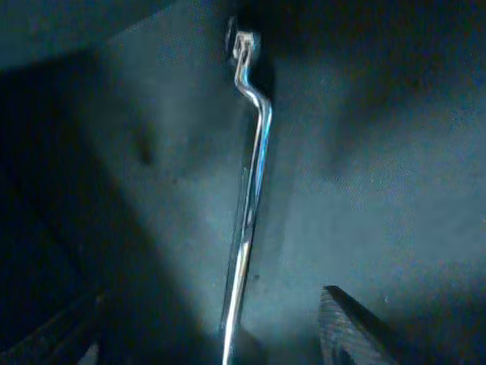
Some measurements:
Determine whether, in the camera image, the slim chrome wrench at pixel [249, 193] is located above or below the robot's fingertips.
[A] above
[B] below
A
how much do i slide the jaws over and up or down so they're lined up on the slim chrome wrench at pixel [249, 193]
1.2 cm right / 1.4 cm up
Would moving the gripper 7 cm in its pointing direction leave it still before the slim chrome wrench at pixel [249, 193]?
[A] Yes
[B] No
B
